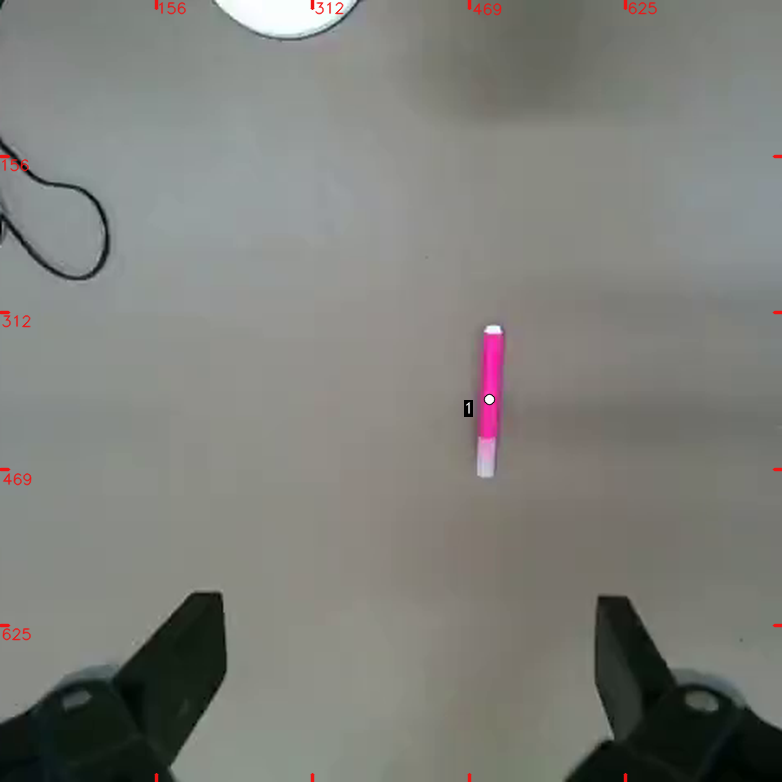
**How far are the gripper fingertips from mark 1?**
39.2 centimetres

